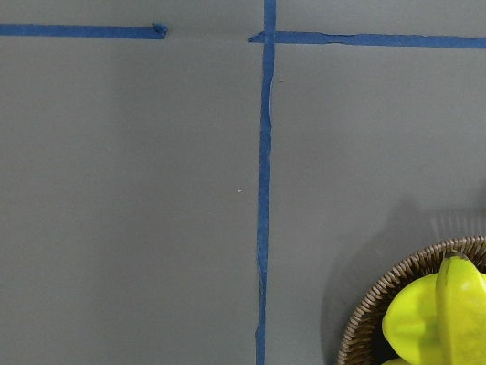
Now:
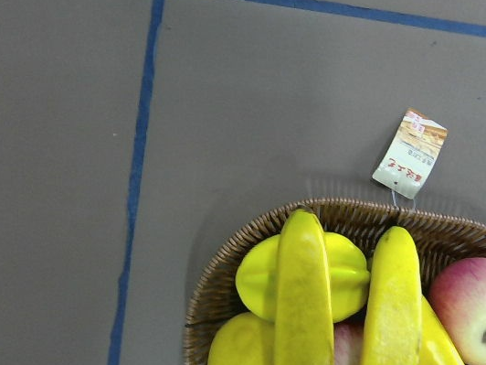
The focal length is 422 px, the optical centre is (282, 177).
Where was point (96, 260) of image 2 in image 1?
[231, 316]
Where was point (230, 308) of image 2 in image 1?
[370, 355]
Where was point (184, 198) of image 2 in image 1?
[312, 247]
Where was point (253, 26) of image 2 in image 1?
[363, 69]
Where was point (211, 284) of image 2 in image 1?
[357, 335]
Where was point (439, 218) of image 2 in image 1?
out of view
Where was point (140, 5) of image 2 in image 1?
[251, 63]
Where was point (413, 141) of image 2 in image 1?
out of view
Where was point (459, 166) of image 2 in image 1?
out of view
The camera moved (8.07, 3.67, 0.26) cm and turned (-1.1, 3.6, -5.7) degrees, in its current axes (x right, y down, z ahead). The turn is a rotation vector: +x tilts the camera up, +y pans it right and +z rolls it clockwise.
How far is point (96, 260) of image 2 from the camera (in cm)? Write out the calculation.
Same point in image 1: (231, 316)
Lens distortion: small
Corrected for the turn = (231, 316) rotated by (1.1, -3.6, 5.7) degrees = (191, 301)
Parallax in x = 191 - 96 = 95 px
Pixels from centre = 191 - 282 = -91 px
Depth = (focal length * move right - pixels from centre * move ahead) / parallax = (422 * 8.07 - (-91) * 0.26) / 95 = (3405.54 - (-23.66)) / 95 = 3429.2 / 95 = 36.1 cm
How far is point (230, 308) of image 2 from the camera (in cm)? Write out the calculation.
Same point in image 1: (370, 355)
Lens distortion: small
Corrected for the turn = (370, 355) rotated by (1.1, -3.6, 5.7) degrees = (325, 350)
Parallax in x = 325 - 230 = 95 px
Pixels from centre = 325 - 282 = 43 px
Depth = (focal length * move right - pixels from centre * move ahead) / parallax = (422 * 8.07 - 43 * 0.26) / 95 = (3405.54 - 11.18) / 95 = 3394.36 / 95 = 35.7 cm
